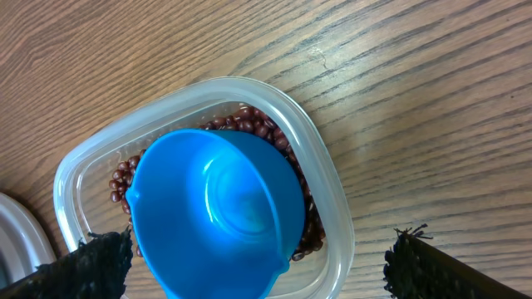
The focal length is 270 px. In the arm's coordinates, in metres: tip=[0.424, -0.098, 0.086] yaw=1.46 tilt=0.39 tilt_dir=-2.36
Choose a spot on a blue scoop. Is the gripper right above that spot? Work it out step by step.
Blue scoop: pixel (214, 195)
Spot straight below the gripper: (279, 220)
Offset right in the picture ≈ -0.051 m
Offset up in the picture ≈ -0.009 m, ignoring height (the point only appears above the landing spot because of the viewpoint)
Picture right, in the arm's axes = (cos(yaw), sin(yaw)) = (cos(1.46), sin(1.46)) = (0.111, 0.994)
Picture up, in the arm's axes = (-sin(yaw), cos(yaw)) = (-0.994, 0.111)
Move = offset right * picture right + offset up * picture up = -0.051 * (0.111, 0.994) + (-0.009) * (-0.994, 0.111) = (0.003, -0.052) m
New position = tip + move = (0.424, -0.098) + (0.003, -0.052) = (0.427, -0.150) m
Distance to move = sqrt(0.003^2 + (-0.052)^2) = 0.052 m
Lined up (within 0.02 m)? 0.052 >= 0.02, so no
